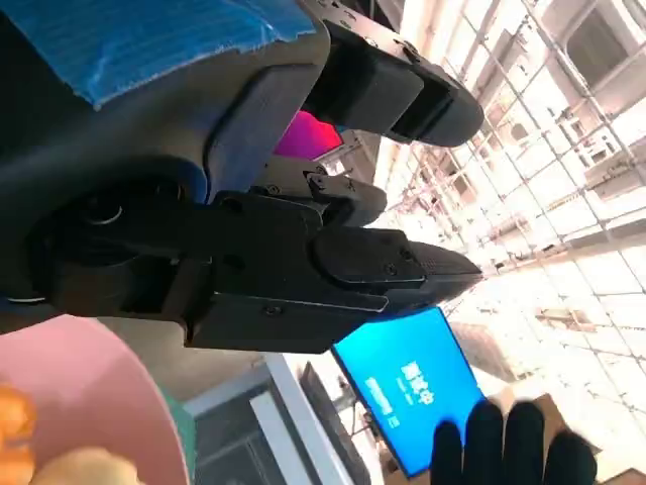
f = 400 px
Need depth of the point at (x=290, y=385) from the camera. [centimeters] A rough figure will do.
approx. 101 cm
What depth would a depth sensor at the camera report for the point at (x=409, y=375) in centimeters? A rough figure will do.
approx. 115 cm
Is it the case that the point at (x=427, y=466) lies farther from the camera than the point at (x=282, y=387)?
yes
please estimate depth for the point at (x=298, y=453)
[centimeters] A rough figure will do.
approx. 101 cm
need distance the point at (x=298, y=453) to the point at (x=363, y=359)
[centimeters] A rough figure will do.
approx. 30 cm
